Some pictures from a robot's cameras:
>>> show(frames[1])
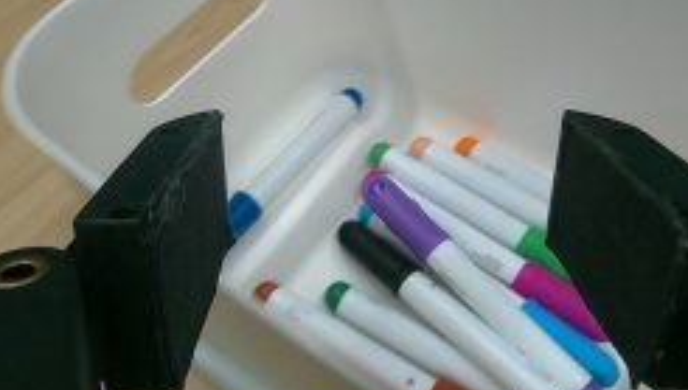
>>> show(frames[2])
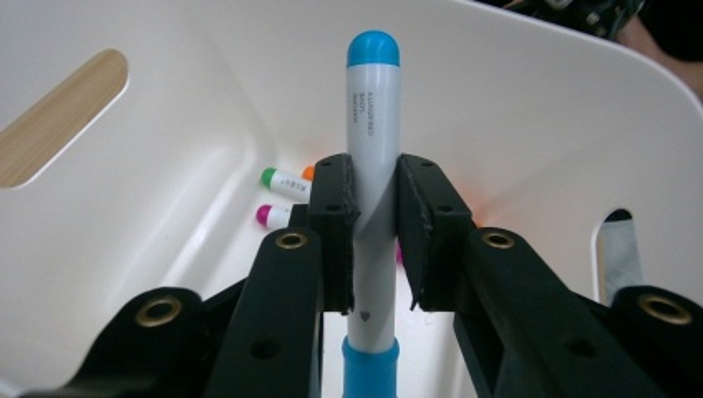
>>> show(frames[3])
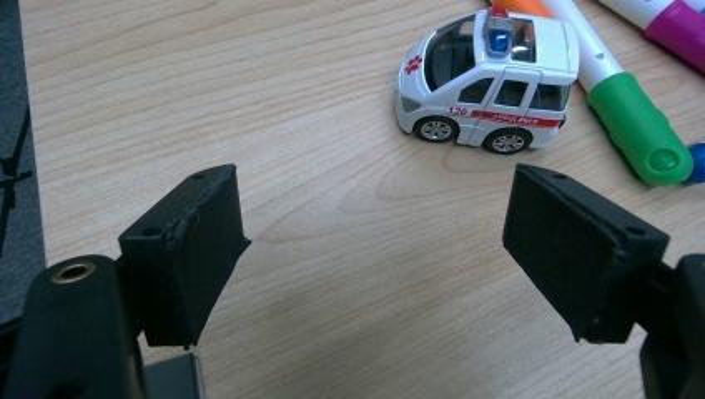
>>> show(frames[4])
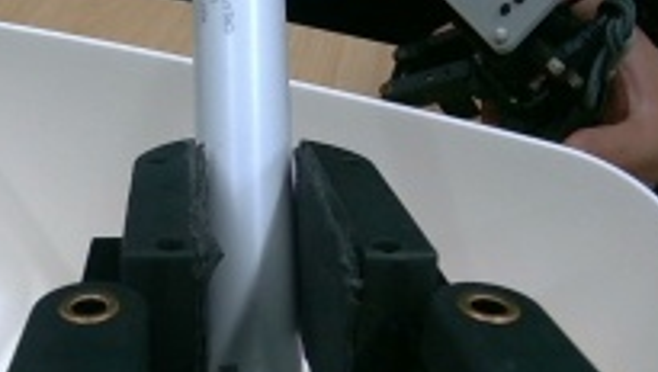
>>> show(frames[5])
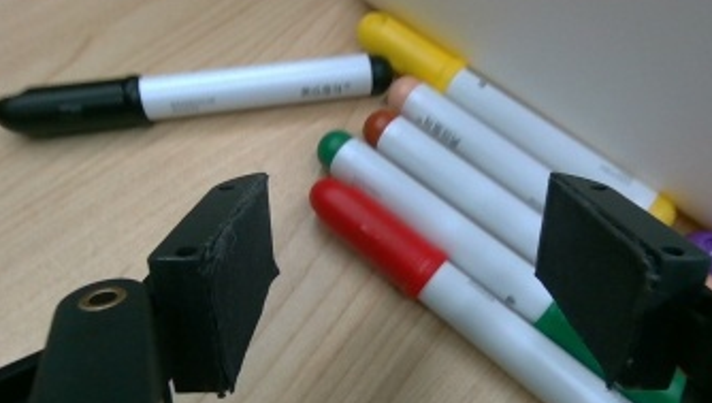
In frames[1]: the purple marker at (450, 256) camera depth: 27.2 centimetres
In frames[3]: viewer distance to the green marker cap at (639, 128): 13.9 centimetres
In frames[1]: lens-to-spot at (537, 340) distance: 24.8 centimetres
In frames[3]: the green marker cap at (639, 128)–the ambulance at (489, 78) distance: 6.9 centimetres
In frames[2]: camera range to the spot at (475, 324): 7.7 centimetres
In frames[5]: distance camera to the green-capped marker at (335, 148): 15.5 centimetres
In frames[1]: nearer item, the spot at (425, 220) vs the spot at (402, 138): the spot at (425, 220)
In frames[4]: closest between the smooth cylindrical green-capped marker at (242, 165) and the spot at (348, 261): the spot at (348, 261)
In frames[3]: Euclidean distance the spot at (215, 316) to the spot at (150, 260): 6.1 centimetres
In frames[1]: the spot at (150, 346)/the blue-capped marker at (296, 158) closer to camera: the spot at (150, 346)
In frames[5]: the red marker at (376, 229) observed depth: 13.8 centimetres
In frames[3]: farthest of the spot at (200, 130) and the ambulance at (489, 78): the spot at (200, 130)
